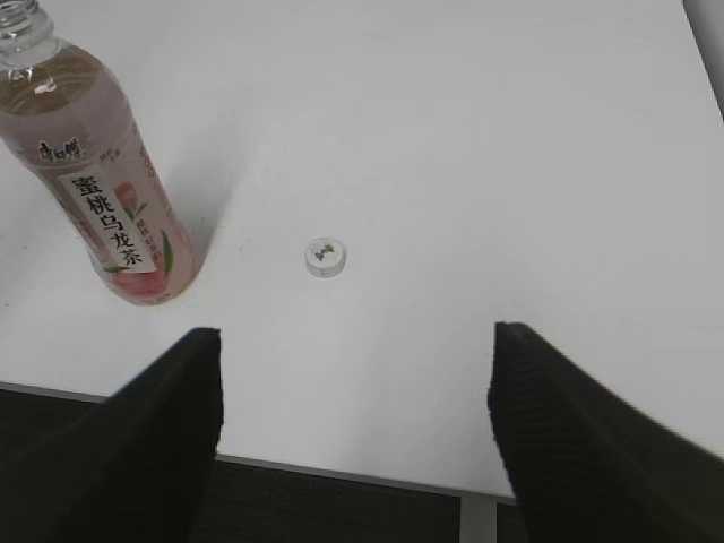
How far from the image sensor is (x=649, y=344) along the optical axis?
0.378 meters

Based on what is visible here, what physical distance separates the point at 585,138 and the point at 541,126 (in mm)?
39

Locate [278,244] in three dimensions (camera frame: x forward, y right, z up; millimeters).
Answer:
(431, -67, 4)

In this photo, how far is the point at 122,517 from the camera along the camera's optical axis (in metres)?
0.073

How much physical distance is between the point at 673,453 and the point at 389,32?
580 mm

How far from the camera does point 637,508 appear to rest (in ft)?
0.206

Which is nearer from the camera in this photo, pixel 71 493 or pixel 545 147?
pixel 71 493

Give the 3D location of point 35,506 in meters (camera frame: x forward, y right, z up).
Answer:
(0.062, -0.037, -0.028)

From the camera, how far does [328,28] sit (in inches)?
23.44

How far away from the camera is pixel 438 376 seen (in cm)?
36.6

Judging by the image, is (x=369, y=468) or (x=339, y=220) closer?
(x=369, y=468)

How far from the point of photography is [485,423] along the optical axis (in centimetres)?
34.7

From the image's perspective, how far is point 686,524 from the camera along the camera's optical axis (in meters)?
0.057

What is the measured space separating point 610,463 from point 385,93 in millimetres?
496

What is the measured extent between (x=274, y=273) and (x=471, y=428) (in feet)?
0.581

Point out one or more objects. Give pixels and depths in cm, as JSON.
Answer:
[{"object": "bottle", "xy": [119, 204], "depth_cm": 30.9}]

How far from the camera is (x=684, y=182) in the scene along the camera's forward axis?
462mm

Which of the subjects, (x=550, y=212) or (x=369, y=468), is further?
(x=550, y=212)
